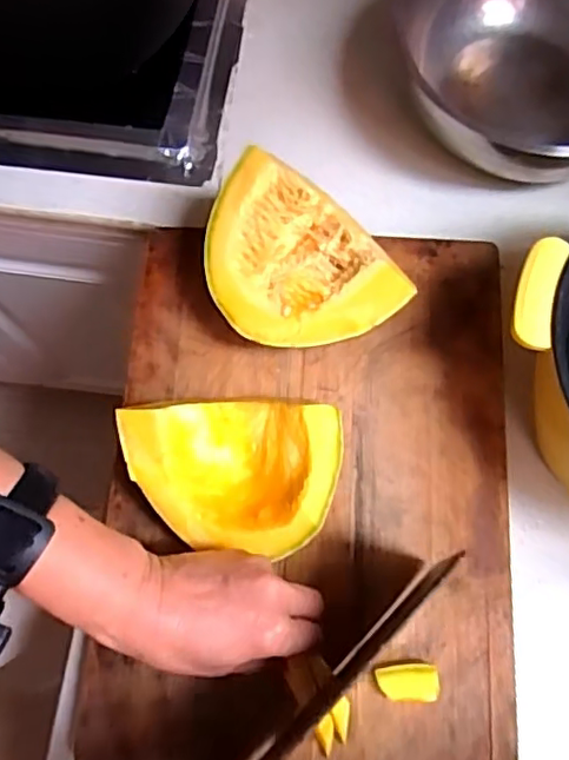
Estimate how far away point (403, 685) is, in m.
0.424
